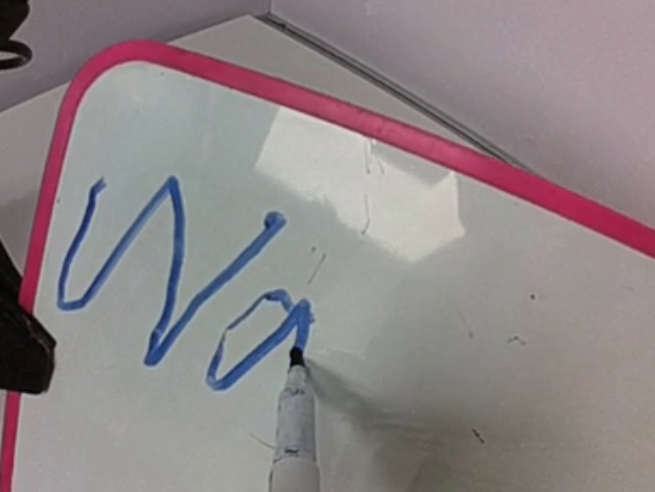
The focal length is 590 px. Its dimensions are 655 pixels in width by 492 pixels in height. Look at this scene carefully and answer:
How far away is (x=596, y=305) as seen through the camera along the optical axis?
0.394 ft

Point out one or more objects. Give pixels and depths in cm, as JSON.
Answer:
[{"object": "white marker", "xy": [291, 462], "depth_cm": 10.8}]

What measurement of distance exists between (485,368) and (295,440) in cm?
4.7

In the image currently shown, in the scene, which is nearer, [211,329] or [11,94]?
[211,329]

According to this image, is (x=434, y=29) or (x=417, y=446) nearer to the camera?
(x=417, y=446)

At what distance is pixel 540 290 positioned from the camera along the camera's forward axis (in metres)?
0.123

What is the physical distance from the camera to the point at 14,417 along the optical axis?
17.4 centimetres

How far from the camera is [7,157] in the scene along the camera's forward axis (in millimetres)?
464

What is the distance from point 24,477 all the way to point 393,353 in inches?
5.61

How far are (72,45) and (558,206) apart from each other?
0.574m

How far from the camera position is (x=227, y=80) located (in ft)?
0.444

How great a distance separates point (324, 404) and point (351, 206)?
4.9 cm

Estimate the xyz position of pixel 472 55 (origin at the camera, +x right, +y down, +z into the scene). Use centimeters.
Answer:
(14.9, -19.3, 56.5)

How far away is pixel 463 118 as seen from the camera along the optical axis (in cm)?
61.2

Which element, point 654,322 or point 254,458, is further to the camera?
point 254,458

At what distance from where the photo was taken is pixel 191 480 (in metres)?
0.157

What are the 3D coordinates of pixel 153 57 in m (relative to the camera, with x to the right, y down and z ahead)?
(-0.044, -0.048, 0.139)

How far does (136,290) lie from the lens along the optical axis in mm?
151
